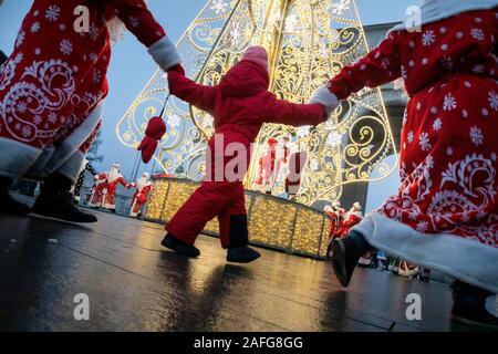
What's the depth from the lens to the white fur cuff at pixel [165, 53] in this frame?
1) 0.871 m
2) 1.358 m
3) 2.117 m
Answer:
3) 2.117 m
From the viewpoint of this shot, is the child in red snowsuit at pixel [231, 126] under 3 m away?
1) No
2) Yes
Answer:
2) Yes
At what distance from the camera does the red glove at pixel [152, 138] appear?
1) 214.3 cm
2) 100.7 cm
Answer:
1) 214.3 cm
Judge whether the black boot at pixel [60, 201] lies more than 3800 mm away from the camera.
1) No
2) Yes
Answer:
1) No
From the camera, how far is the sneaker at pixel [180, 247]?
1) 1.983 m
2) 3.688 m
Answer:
1) 1.983 m
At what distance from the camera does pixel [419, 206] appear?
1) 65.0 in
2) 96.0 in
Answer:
1) 65.0 in
